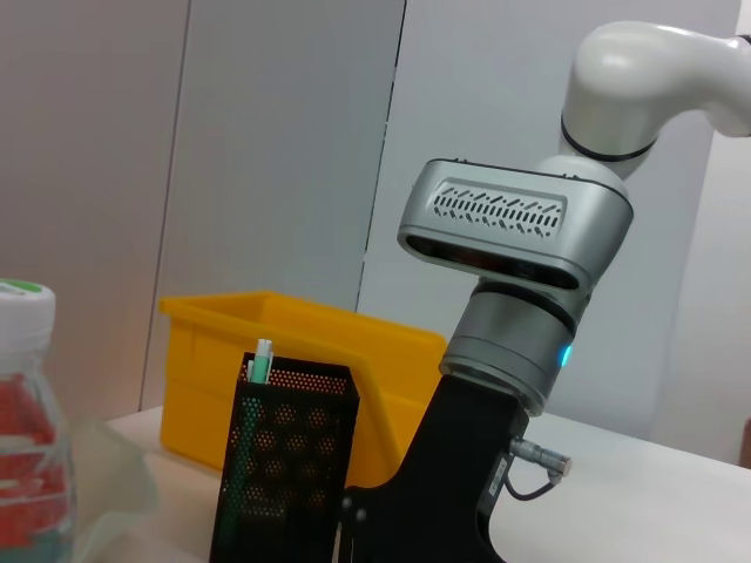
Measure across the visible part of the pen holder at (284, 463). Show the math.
Physical size ≈ 7.0 cm
Edge pixels: (225, 455), (346, 474)
Size in the image = √((346 - 225)² + (474 - 455)²) = 122 px
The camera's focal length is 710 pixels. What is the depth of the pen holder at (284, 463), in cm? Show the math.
Depth = focal length · physical size / size in the image = 710 · 7.0 / 122 = 40.7 cm
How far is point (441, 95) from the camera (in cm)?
94.2
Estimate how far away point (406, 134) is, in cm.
96.3
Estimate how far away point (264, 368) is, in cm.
44.8
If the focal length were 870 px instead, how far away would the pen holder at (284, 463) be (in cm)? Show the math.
Depth = focal length · physical size / size in the image = 870 · 7.0 / 122 = 49.9 cm
